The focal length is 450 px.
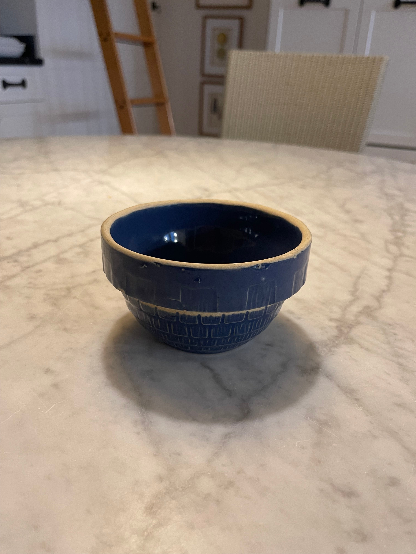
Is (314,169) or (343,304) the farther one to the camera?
(314,169)

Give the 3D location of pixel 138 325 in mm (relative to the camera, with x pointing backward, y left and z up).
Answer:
(-385, 60, -41)

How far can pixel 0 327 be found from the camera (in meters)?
0.38

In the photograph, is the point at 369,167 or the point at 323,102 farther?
the point at 323,102

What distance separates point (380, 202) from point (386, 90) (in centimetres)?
205

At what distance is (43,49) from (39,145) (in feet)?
5.83

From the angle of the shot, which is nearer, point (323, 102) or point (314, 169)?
point (314, 169)

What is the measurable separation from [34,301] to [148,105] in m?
3.33

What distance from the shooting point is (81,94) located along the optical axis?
2848 millimetres

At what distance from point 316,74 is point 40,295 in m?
1.20

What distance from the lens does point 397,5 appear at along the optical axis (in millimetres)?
2281

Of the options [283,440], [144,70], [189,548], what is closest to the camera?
[189,548]

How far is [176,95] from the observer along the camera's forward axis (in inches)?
142

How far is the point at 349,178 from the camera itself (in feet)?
2.98

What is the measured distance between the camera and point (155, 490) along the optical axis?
23cm

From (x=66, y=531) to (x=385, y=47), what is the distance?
275cm

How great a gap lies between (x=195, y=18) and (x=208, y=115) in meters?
0.68

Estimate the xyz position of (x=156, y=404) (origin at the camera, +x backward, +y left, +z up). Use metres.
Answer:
(-0.29, 0.03, -0.08)

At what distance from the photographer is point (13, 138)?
1124mm

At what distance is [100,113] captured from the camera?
3043 millimetres

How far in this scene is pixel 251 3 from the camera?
3.08m

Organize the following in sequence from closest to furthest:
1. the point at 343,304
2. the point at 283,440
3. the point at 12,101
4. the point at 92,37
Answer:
1. the point at 283,440
2. the point at 343,304
3. the point at 12,101
4. the point at 92,37

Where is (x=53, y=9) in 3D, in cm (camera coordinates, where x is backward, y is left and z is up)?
(-250, 86, 149)
